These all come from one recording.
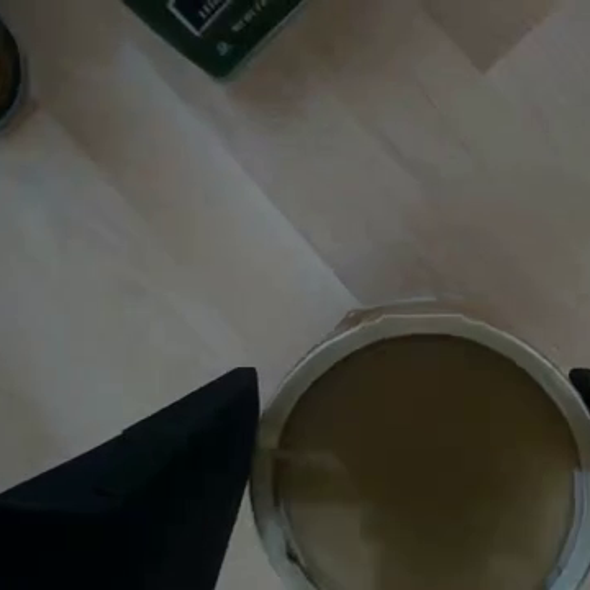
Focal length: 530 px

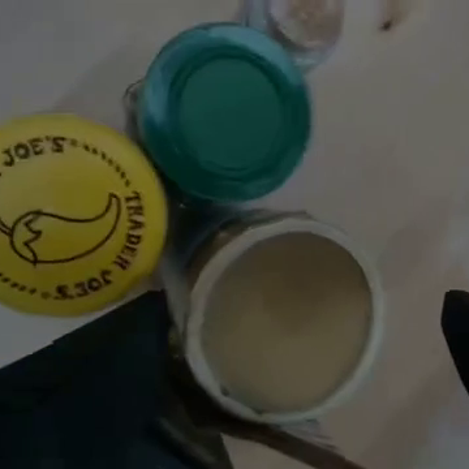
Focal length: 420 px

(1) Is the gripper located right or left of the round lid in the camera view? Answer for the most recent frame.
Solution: Right.
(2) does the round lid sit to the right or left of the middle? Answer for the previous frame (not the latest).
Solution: Right.
